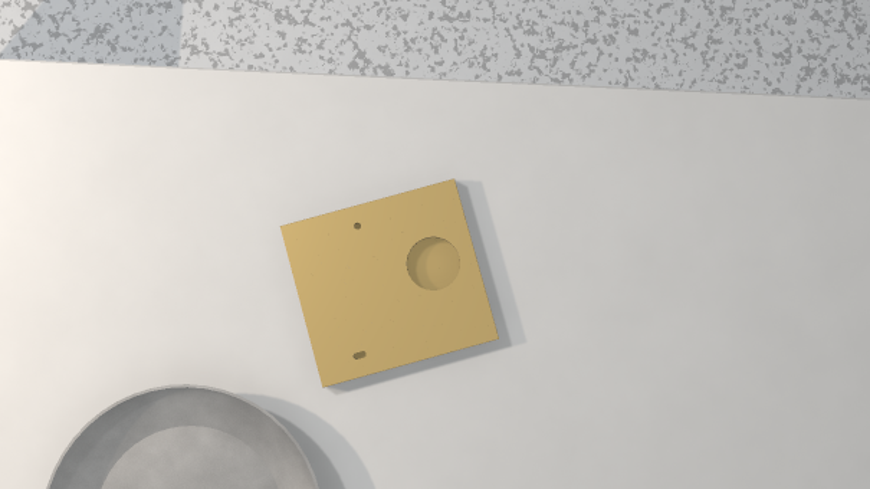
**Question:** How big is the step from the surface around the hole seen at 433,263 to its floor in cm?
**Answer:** 0.7 centimeters

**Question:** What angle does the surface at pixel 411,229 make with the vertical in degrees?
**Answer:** 90°

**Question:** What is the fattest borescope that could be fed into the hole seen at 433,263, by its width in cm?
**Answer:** 4.2 centimeters

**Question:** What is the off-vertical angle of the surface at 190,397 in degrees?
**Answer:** 59°

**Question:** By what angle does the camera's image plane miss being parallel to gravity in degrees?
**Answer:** 85°

